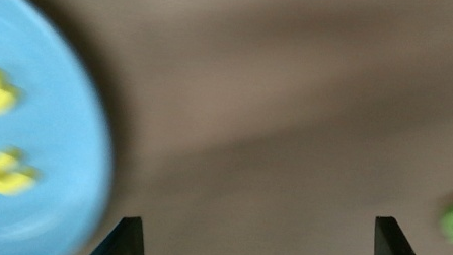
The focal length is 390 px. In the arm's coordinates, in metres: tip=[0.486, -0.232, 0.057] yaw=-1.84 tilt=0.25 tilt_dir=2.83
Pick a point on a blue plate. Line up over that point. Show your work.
Blue plate: at (14, 235)
Where the gripper would land: (267, 148)
Error right in the picture ~ -0.150 m
Error up in the picture ~ -0.048 m
Picture right, in the arm's axes = (cos(yaw), sin(yaw)) = (cos(-1.84), sin(-1.84)) = (-0.266, -0.964)
Picture up, in the arm's axes = (-sin(yaw), cos(yaw)) = (0.964, -0.266)
Move = error right * picture right + error up * picture up = -0.150 * (-0.266, -0.964) + (-0.048) * (0.964, -0.266) = (-0.006, 0.157) m
Target = tip + move = (0.486, -0.232) + (-0.006, 0.157) = (0.480, -0.075) m
Distance to move = sqrt((-0.006)**2 + 0.157**2) = 0.157 m
Already lined up (within 0.02 m)? 0.157 >= 0.02, so no
